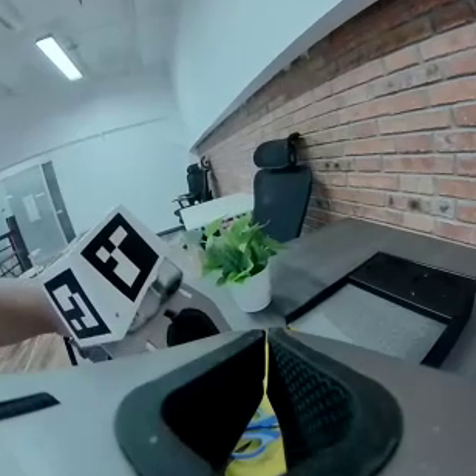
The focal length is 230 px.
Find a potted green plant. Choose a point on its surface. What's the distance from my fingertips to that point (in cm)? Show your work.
Where the fingertips would meet: pixel (256, 325), depth ≈ 10.7 cm
Potted green plant: pixel (240, 251), depth ≈ 47.3 cm
Ahead = object depth - fingertip depth = 47.3 - 10.7 = 36.6 cm
Right of the fingertips ≈ -5.6 cm
Down from the fingertips ≈ 1.9 cm
Straight-line distance = √(ahead² + right² + down²) = √(36.6² + (-5.6)² + 1.9²) = 37.1 cm
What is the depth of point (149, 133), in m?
3.37
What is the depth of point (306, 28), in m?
0.57
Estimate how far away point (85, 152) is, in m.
3.04
